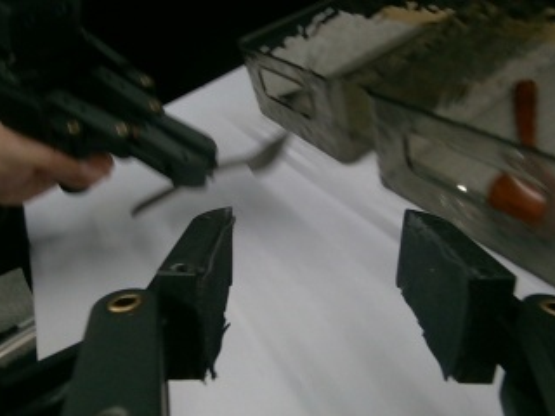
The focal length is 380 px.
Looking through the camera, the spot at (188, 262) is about 7.1 centimeters away.
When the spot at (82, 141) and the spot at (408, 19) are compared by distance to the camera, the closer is the spot at (82, 141).
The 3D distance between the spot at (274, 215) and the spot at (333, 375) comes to 12.8 centimeters.
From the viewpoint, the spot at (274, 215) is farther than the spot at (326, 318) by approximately 7.4 centimeters.
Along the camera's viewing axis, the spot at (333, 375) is 18.7 centimeters out.
